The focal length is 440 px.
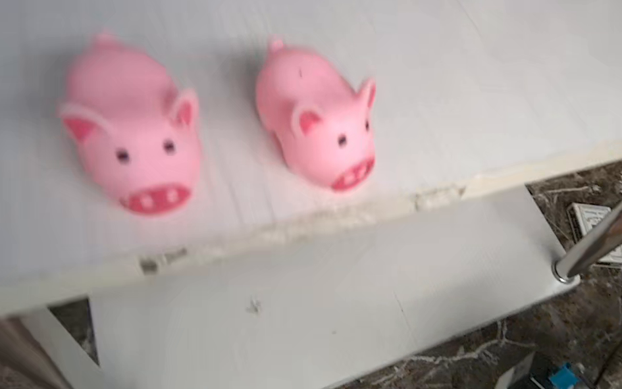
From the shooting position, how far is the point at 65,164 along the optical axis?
0.147 metres

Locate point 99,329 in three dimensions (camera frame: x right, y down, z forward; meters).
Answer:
(-0.174, 0.109, 0.400)

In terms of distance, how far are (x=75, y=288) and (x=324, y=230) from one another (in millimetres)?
74

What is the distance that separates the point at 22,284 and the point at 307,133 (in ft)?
0.278

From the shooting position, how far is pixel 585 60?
0.218 meters

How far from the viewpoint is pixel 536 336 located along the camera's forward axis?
19.72 inches

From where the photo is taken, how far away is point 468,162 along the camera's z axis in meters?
0.167

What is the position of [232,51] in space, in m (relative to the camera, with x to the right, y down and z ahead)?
(-0.028, -0.050, 0.184)

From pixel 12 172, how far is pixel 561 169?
0.658 feet

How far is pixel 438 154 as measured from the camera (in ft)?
0.550

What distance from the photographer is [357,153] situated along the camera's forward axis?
142 mm

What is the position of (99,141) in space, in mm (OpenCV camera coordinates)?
(-52, -12, 127)

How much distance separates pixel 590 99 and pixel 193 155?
18.3 centimetres

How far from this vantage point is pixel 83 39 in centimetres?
17.6

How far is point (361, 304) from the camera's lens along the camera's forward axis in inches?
17.11

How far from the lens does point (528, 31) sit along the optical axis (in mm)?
224

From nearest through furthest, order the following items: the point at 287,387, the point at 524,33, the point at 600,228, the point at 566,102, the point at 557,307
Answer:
1. the point at 566,102
2. the point at 524,33
3. the point at 287,387
4. the point at 600,228
5. the point at 557,307

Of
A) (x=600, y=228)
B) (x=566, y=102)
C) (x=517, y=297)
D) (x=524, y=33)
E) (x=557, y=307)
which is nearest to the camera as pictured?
(x=566, y=102)

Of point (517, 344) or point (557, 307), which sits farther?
point (557, 307)

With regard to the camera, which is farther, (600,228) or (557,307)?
(557,307)

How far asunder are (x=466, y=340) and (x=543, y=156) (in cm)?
37.3

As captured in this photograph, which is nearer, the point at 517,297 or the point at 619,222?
the point at 619,222

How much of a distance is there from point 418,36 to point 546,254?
1.285 feet
